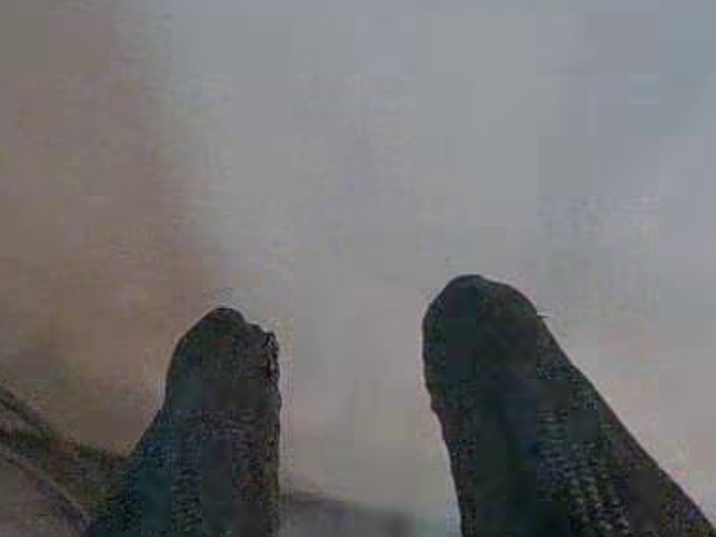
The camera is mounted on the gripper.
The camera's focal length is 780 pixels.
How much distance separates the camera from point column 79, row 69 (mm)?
It's 208 mm away.
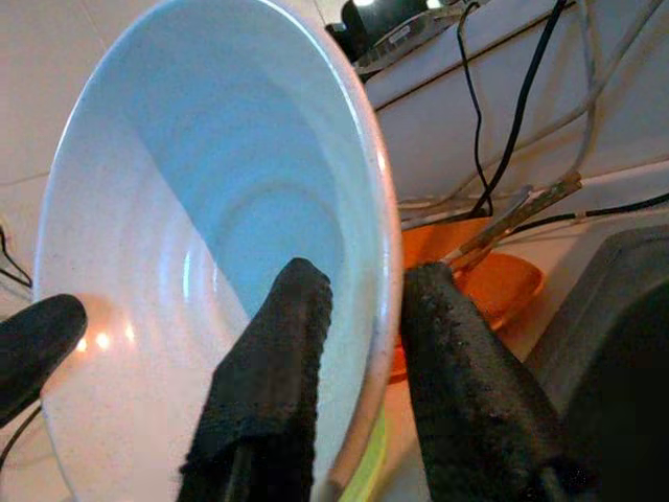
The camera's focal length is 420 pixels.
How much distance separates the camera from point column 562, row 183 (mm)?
It's 270 mm away.
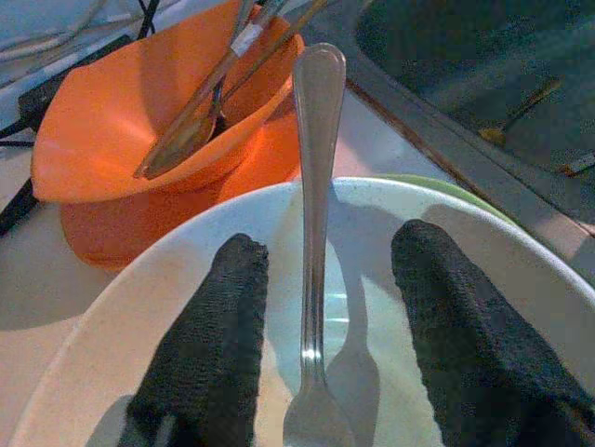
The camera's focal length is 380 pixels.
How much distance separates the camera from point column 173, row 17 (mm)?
It's 398 mm away.
